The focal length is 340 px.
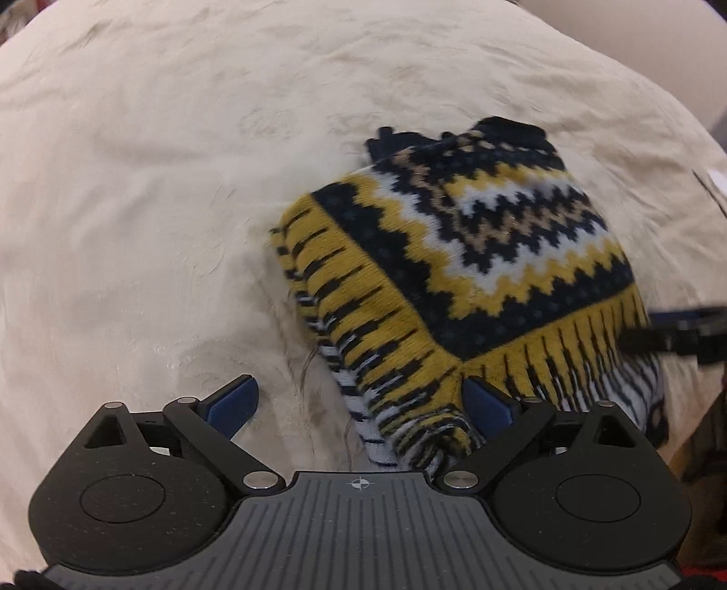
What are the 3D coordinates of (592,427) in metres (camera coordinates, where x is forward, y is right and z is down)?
(0.068, 0.060, 0.032)

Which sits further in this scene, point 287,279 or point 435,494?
point 287,279

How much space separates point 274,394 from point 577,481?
0.133 meters

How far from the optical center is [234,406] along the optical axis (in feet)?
0.361

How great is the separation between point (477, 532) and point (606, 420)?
0.055m

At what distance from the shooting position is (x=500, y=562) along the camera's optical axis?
3.9 centimetres

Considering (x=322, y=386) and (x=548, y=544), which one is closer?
(x=548, y=544)

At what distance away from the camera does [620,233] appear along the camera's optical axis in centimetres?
24.3

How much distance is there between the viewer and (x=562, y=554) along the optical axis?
3.7cm

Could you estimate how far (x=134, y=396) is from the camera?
0.135m

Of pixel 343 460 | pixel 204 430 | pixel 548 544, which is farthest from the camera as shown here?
pixel 343 460

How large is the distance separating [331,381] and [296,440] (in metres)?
0.034

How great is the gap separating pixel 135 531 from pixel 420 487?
5.6 centimetres

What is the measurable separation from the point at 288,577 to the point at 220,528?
0.054 ft

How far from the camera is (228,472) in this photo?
6.2 cm

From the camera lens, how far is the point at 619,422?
2.72 inches

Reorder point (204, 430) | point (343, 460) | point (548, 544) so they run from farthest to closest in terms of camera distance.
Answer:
1. point (343, 460)
2. point (204, 430)
3. point (548, 544)

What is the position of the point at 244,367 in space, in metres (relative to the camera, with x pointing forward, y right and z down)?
(0.154, -0.056, 0.031)

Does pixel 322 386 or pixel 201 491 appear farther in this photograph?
pixel 322 386

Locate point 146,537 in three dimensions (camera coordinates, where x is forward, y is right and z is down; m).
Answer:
(0.039, -0.037, 0.041)

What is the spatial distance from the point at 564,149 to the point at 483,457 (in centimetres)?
33.5

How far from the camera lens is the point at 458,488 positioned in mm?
59

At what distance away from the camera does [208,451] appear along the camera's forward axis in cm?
6.8
